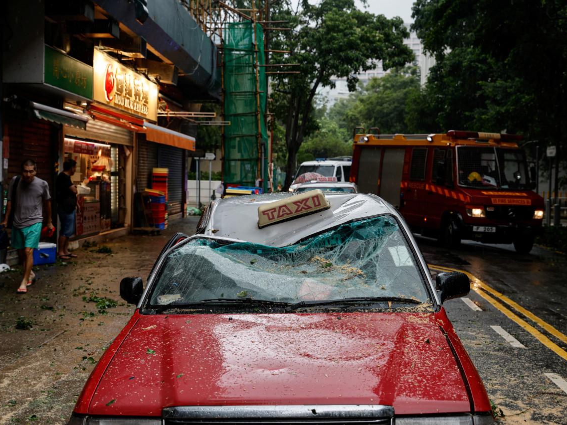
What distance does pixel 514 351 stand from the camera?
5.74m

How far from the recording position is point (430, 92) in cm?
3687

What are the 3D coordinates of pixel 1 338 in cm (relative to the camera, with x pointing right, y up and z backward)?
(-296, -132, -602)

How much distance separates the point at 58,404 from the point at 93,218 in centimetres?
1006

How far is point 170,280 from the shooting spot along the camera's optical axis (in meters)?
3.43

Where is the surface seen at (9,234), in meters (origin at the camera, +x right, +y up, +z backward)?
(-5.01, -0.40, -10.48)

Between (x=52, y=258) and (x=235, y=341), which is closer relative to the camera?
(x=235, y=341)

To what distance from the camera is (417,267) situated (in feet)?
11.4

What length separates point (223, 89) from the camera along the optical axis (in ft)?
69.9

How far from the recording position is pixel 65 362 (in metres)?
5.29

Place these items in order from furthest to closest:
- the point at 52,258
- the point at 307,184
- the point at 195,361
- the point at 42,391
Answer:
the point at 307,184
the point at 52,258
the point at 42,391
the point at 195,361

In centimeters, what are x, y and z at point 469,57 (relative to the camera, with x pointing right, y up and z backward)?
(1016, 850, -3163)

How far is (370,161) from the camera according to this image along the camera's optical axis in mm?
17629

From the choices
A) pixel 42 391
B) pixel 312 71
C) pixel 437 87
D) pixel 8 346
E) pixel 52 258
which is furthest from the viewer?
pixel 437 87

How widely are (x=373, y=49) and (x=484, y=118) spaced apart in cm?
647

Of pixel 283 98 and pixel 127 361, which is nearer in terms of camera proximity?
pixel 127 361

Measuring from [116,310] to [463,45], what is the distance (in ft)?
102

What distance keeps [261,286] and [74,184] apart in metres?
10.5

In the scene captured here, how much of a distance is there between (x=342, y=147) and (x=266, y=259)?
249 ft

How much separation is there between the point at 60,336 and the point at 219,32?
17711 millimetres

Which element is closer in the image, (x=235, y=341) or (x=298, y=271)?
(x=235, y=341)

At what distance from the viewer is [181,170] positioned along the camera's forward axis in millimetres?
23310

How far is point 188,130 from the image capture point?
72.6 ft
